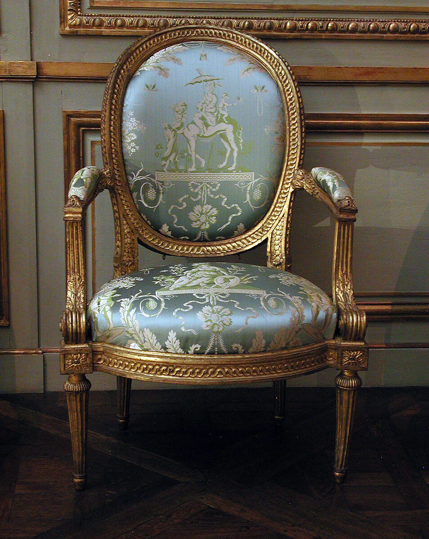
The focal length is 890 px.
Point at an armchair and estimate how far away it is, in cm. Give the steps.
Position in the image: (205, 207)
Edges: (192, 26), (215, 382)
Size in the image = √((215 − 192)² + (382 − 26)²) = 357 px
Real size ≈ 84.2 cm
Distance from the camera = focal length × real size / size in the image = 890 × 84.2 / 357 = 209.9 cm
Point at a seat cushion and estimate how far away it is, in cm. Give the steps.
Position in the image: (210, 310)
Edges: (87, 310), (335, 310)
Size in the image = 335 − 87 = 248 px
Real size ≈ 50.3 cm
Distance from the camera = focal length × real size / size in the image = 890 × 50.3 / 248 = 180.5 cm
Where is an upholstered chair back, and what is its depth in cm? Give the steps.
Position in the image: (204, 135)
Edges: (201, 242), (206, 32)
Size in the image = √((206 − 201)² + (242 − 32)²) = 210 px
Real size ≈ 50.2 cm
Distance from the camera = focal length × real size / size in the image = 890 × 50.2 / 210 = 212.8 cm
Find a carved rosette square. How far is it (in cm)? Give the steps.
Position in the image: (76, 360)
Edges: (60, 360), (91, 360)
Size in the image = 91 − 60 = 31 px
Real size ≈ 6.4 cm
Distance from the camera = focal length × real size / size in the image = 890 × 6.4 / 31 = 183.7 cm
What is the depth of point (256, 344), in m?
1.776
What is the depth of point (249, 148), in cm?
212.2
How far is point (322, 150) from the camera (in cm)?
241.8
